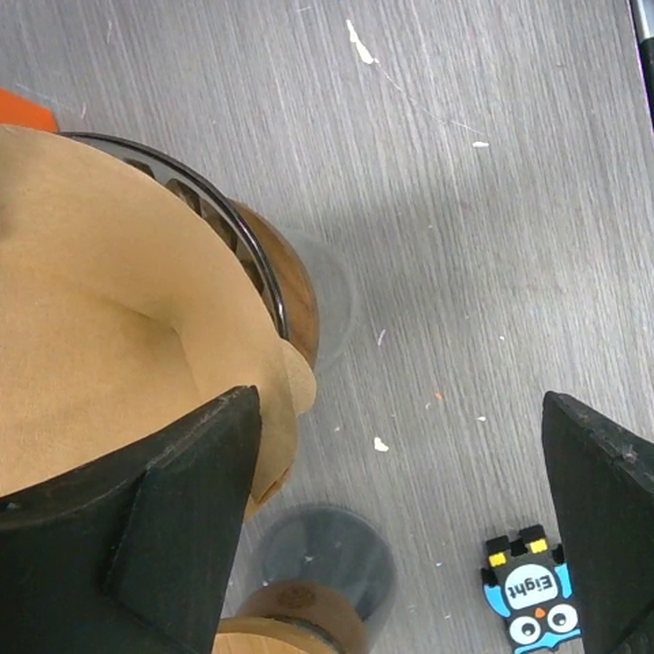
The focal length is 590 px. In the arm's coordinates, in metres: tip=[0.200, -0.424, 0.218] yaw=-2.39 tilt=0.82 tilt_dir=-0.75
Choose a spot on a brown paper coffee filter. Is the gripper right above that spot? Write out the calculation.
Brown paper coffee filter: pixel (33, 344)
Going straight down, the gripper lands at: (429, 341)
Error right in the image ≈ -0.092 m
Error up in the image ≈ 0.015 m
Image right, in the arm's axes = (cos(yaw), sin(yaw)) = (cos(-2.39), sin(-2.39)) = (-0.731, -0.683)
Image up, in the arm's axes = (-sin(yaw), cos(yaw)) = (0.683, -0.731)
Move = error right × image right + error up × image up = -0.092 × (-0.731, -0.683) + 0.015 × (0.683, -0.731) = (0.077, 0.052) m
New position = tip + move = (0.200, -0.424) + (0.077, 0.052) = (0.277, -0.372) m
Length of the move = √(0.077² + 0.052²) = 0.093 m
Lined up (within 0.02 m)? 0.093 ≥ 0.02, so no
